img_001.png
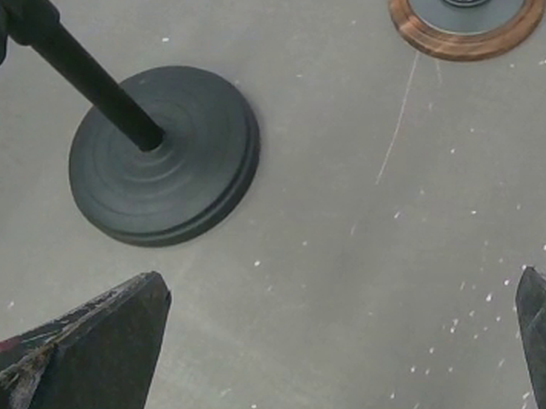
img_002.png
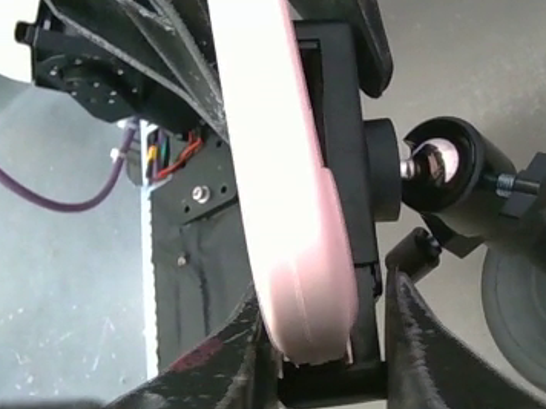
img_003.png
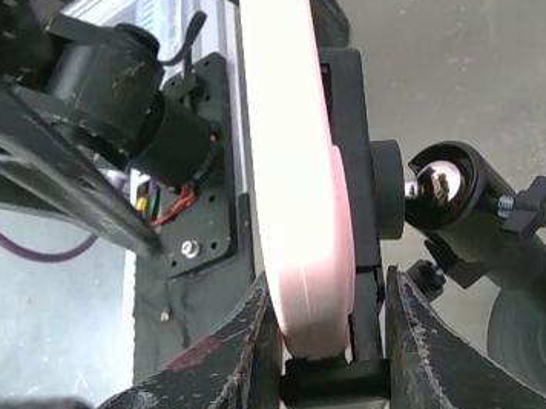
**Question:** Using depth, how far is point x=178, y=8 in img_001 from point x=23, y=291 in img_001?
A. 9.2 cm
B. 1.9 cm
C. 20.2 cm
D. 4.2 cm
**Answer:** C. 20.2 cm

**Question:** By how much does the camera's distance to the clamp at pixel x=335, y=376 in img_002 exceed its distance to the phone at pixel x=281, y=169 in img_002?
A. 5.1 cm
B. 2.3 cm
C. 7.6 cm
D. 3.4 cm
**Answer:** D. 3.4 cm

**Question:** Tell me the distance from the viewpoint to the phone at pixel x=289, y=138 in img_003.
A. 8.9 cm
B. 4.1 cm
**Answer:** A. 8.9 cm

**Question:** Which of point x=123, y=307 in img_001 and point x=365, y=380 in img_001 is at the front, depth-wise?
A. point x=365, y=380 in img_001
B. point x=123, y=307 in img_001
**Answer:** B. point x=123, y=307 in img_001

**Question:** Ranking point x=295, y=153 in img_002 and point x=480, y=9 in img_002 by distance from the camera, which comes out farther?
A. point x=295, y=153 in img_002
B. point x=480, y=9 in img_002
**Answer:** B. point x=480, y=9 in img_002

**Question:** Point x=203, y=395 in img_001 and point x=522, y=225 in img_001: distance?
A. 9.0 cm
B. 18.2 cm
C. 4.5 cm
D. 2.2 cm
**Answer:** B. 18.2 cm

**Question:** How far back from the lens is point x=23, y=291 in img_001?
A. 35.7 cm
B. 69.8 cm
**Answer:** A. 35.7 cm

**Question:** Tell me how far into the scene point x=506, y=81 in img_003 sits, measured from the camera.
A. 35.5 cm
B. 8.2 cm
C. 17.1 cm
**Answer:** A. 35.5 cm

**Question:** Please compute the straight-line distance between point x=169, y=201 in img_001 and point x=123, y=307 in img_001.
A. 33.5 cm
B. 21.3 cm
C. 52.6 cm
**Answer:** B. 21.3 cm

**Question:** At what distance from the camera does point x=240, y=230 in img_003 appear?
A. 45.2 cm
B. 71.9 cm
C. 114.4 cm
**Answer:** A. 45.2 cm

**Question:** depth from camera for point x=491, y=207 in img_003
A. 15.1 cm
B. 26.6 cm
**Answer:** A. 15.1 cm

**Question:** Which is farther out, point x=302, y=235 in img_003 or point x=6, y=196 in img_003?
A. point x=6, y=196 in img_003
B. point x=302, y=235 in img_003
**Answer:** A. point x=6, y=196 in img_003

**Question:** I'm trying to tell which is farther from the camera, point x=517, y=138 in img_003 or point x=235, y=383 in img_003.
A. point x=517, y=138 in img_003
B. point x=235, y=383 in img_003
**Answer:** A. point x=517, y=138 in img_003

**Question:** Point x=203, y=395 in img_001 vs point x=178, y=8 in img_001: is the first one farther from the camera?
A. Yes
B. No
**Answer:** B. No

